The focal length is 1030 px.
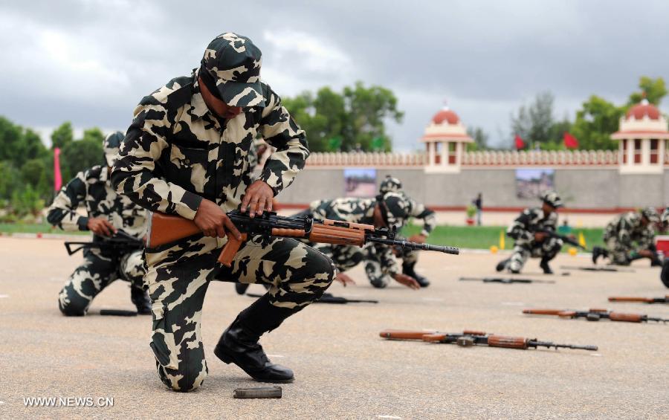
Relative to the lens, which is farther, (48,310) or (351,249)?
(351,249)

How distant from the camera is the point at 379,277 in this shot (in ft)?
50.2

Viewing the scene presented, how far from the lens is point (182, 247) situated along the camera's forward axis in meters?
6.13

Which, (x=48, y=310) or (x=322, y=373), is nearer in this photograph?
(x=322, y=373)

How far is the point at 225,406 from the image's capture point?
5.46m

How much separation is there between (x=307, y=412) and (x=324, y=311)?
6333 millimetres

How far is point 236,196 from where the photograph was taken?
6246 mm

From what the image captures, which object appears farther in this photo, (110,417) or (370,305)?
(370,305)

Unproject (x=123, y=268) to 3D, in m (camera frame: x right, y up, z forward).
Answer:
(-2.17, -0.61, 10.62)

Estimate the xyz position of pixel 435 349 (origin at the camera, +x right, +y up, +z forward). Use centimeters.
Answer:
(82, -113, 835)

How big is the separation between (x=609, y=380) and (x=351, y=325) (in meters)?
3.62

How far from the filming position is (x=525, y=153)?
2208 inches

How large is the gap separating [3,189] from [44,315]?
4863cm

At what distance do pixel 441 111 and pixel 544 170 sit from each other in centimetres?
804

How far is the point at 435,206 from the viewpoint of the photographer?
57.5 m

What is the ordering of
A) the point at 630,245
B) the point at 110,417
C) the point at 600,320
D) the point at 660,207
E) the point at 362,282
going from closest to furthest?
the point at 110,417 → the point at 600,320 → the point at 362,282 → the point at 630,245 → the point at 660,207

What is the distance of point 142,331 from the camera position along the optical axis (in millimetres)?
9266

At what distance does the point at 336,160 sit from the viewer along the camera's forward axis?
60.7 m

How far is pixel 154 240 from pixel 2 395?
1.21 m

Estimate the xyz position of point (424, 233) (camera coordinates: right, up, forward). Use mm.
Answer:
(1258, -334, 14484)

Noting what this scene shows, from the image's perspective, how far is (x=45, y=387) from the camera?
5.93 metres

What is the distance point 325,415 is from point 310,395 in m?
0.58

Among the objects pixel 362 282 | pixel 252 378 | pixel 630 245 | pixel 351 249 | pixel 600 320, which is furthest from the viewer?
pixel 630 245
